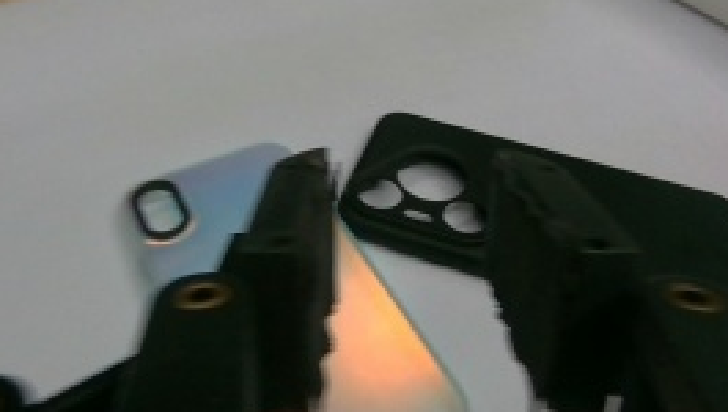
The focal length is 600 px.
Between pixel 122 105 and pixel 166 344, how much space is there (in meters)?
0.248

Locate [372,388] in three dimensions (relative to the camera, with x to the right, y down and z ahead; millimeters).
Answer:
(3, 60, 198)

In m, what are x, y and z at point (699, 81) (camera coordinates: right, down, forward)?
(0.191, -0.071, 0.338)

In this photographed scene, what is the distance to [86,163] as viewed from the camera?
258 mm

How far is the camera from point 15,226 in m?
0.231

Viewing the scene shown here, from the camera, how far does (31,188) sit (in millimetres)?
246

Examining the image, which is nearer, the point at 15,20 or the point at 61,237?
the point at 61,237

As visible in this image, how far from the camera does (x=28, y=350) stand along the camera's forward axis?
197mm

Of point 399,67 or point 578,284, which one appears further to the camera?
point 399,67

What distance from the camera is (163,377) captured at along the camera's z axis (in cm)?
6.1

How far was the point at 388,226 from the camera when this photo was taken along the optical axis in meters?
0.233

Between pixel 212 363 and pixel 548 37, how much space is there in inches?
13.52

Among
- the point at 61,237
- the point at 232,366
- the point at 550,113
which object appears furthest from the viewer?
the point at 550,113

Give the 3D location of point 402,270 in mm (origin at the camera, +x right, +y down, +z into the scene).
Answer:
(15, 25, 231)

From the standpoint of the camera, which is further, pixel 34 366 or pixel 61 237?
pixel 61 237

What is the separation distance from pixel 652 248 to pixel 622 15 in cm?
21.2

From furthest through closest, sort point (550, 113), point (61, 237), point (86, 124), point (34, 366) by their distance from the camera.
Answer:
point (550, 113)
point (86, 124)
point (61, 237)
point (34, 366)

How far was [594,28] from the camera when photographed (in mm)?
369

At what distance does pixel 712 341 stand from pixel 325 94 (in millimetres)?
256

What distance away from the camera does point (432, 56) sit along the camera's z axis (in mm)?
335

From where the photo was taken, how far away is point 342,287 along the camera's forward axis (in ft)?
0.731

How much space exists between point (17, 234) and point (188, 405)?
207mm

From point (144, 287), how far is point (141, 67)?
142 mm
